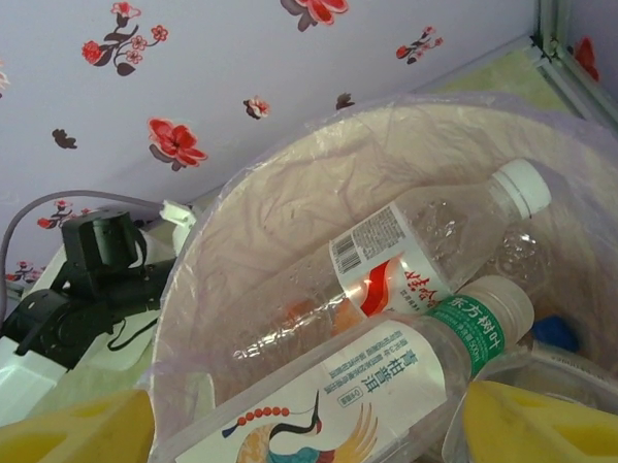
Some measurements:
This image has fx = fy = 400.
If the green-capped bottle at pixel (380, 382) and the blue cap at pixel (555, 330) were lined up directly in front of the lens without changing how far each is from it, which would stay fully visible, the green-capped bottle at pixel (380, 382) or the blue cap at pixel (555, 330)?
The green-capped bottle.

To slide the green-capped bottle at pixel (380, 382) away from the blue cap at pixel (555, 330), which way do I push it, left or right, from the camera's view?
Left.

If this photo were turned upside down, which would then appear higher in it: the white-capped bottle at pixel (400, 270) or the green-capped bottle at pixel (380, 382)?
The green-capped bottle.

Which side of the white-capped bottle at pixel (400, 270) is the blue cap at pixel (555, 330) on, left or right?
Right.

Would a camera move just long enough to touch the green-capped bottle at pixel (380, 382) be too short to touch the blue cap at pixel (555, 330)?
Yes.

